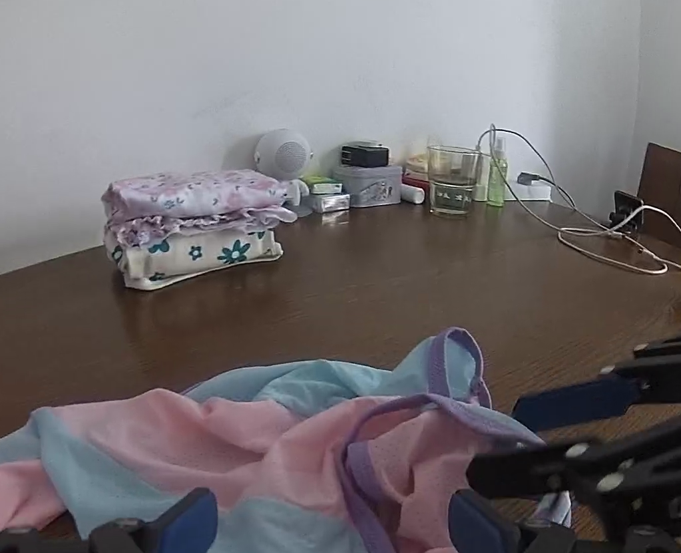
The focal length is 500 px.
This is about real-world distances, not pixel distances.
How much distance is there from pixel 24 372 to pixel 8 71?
436 mm

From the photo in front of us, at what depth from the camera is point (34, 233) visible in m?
0.593

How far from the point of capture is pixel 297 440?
0.696 feet

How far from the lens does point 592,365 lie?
0.356 metres

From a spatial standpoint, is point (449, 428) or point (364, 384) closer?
point (449, 428)

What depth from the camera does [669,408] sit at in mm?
301

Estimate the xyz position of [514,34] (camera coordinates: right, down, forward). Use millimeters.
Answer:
(380, -564, 975)

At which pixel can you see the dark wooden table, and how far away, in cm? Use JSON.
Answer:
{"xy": [402, 313], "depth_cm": 43.0}

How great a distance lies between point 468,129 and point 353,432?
90.5 centimetres

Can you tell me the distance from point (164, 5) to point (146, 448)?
62.4cm

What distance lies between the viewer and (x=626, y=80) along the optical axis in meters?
1.272

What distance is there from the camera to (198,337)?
1.258 ft

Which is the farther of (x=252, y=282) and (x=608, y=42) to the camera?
(x=608, y=42)

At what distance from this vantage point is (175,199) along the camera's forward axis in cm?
45.3

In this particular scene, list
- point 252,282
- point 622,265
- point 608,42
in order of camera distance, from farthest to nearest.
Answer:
1. point 608,42
2. point 622,265
3. point 252,282

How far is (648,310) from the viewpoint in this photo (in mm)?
472

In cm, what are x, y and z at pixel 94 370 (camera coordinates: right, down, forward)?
(-18.5, 6.4, 33.4)

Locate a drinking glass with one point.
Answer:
(453, 178)

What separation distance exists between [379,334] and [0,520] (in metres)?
0.299
